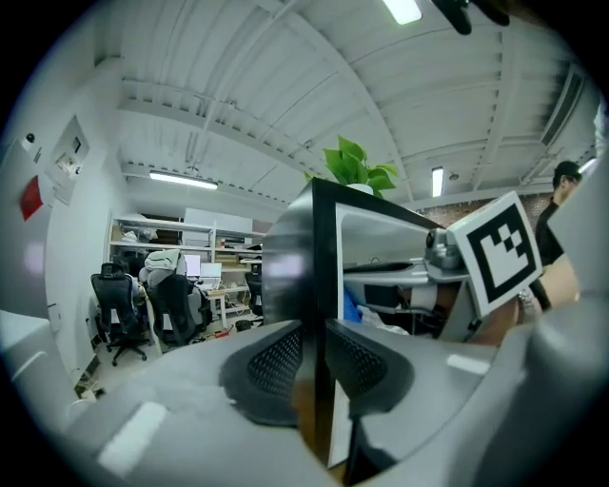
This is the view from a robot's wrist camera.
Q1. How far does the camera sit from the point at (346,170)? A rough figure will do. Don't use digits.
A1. Thirty centimetres.

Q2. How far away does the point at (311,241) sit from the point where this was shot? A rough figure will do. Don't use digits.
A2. Twelve centimetres.

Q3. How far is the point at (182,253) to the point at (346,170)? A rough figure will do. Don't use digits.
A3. One hundred fifty-seven centimetres.

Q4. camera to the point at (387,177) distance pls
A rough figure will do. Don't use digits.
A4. Thirty-one centimetres.

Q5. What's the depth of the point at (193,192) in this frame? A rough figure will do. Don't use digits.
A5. Two hundred seventy centimetres.

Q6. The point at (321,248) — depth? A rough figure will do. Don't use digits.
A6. Eleven centimetres.

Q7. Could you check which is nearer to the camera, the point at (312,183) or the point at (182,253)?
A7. The point at (312,183).

